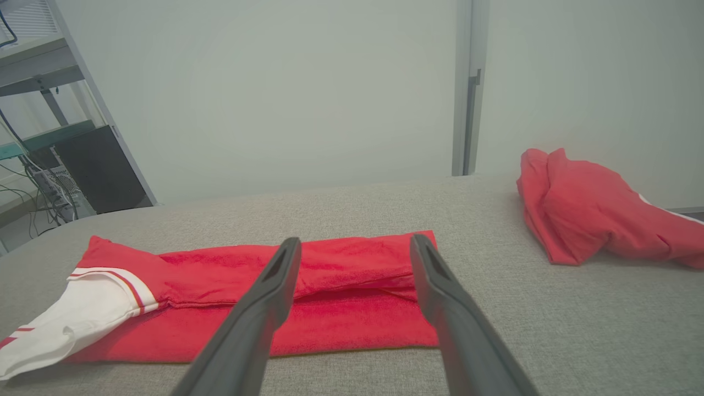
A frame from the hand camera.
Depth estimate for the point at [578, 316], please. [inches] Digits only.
8.2

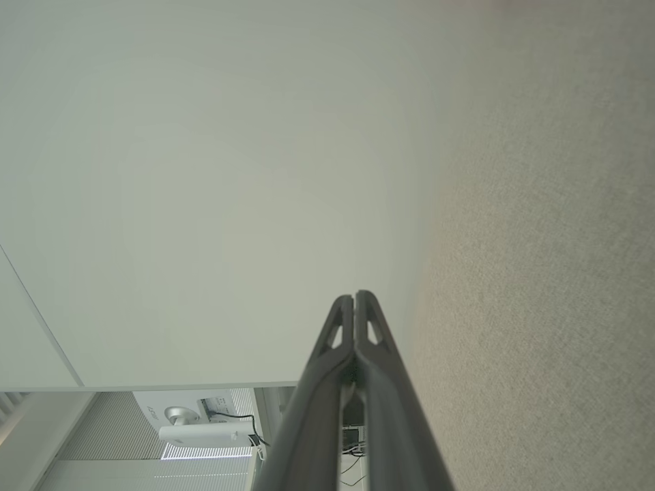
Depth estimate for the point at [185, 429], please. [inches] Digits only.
49.6

